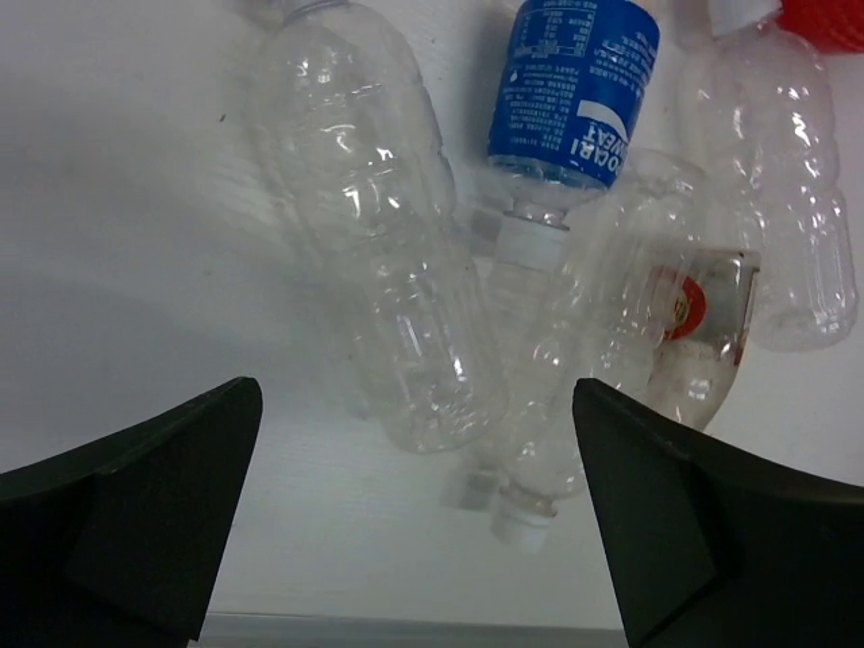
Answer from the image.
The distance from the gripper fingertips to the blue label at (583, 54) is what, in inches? ~6.0 in.
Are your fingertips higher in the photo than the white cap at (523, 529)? Yes.
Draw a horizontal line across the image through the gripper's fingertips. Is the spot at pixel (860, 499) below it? Yes.
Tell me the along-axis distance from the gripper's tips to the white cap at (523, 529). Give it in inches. ~0.4 in.
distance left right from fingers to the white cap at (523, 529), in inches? Right 2.0 in.
